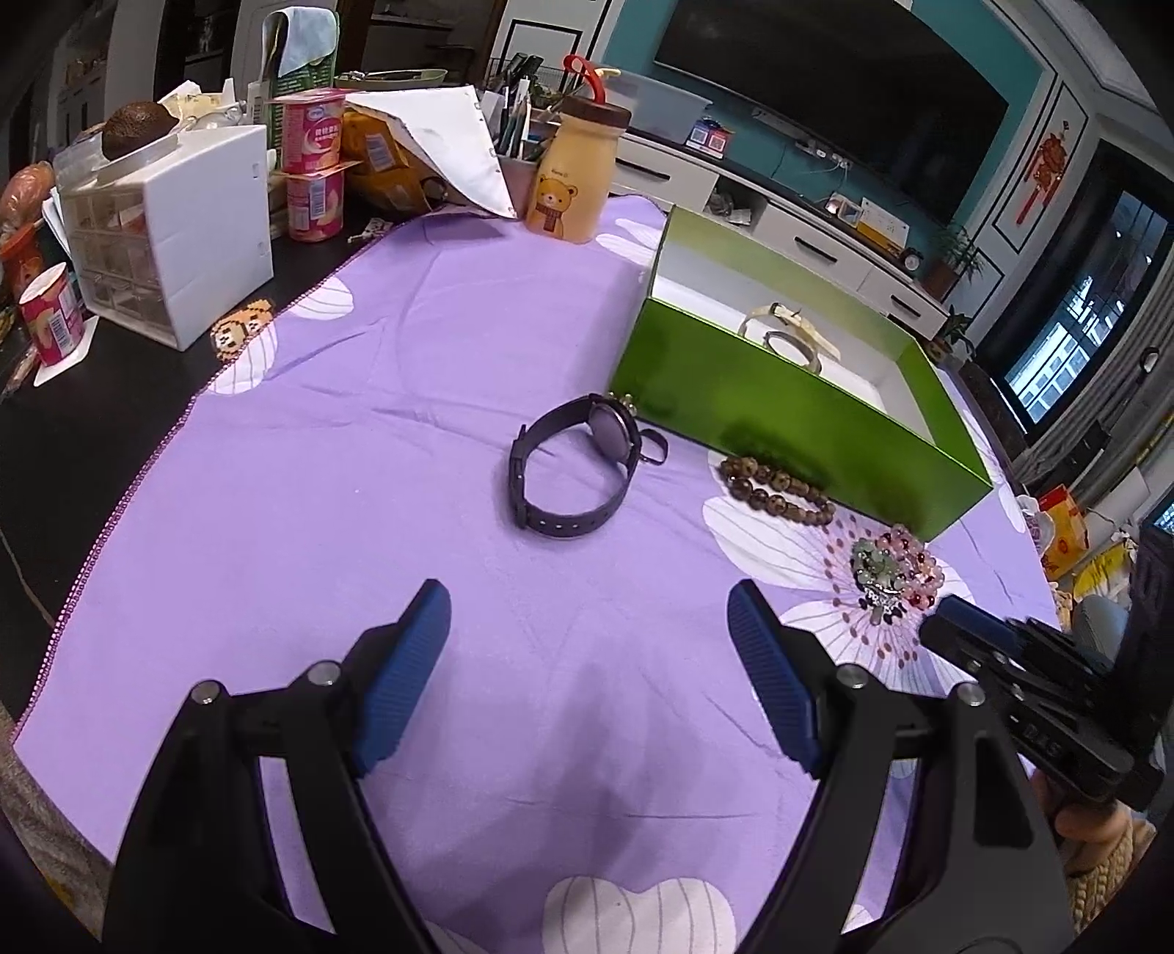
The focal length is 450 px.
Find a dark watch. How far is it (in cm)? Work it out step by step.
Position in the image: (617, 435)
Opposite edges: (516, 524), (628, 408)
Size in pixels = sqrt((628 - 516)^2 + (524 - 408)^2) = 161 px
True size ≈ 7.4 cm
Depth = focal length * true size / size in pixels = 450 * 7.4 / 161 = 20.7 cm
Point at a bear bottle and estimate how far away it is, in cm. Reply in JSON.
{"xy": [577, 170], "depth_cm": 33.4}
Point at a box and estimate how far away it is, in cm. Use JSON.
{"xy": [874, 432], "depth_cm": 21.9}
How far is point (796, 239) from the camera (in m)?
1.626
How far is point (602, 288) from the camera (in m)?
0.345
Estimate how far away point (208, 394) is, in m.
0.176
